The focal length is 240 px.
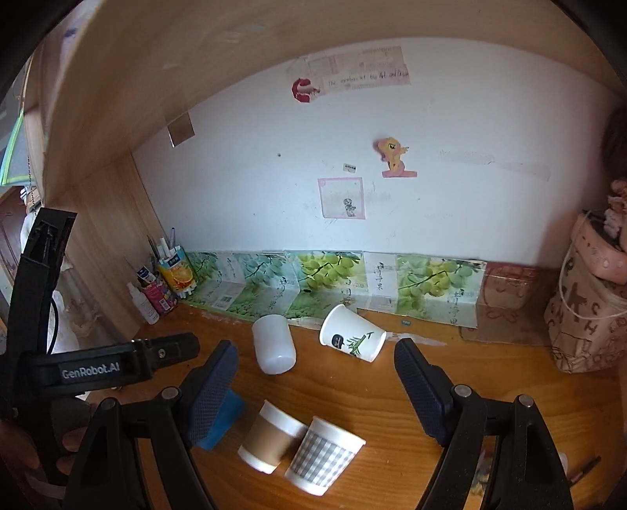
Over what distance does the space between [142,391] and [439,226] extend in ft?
2.12

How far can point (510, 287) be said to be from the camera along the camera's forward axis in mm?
327

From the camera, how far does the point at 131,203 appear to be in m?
0.49

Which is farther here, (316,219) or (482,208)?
(316,219)

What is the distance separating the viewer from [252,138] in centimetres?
34.6

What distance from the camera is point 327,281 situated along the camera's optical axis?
0.49 meters

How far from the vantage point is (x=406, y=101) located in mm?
234

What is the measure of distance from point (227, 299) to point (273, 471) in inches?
16.44

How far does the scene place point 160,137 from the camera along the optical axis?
0.40m

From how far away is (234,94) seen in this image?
29.8 centimetres

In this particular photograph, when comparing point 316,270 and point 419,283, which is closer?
point 419,283

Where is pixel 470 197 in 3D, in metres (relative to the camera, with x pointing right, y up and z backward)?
(0.217, 0.112, -0.280)

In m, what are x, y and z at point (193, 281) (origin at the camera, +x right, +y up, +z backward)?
(-0.346, -0.013, -0.614)

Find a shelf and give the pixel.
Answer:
[196, 59]

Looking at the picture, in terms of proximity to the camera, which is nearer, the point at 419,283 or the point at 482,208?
the point at 482,208

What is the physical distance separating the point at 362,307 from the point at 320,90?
379mm

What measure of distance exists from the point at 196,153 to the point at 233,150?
0.333 feet

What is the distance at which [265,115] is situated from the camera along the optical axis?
1.023 ft
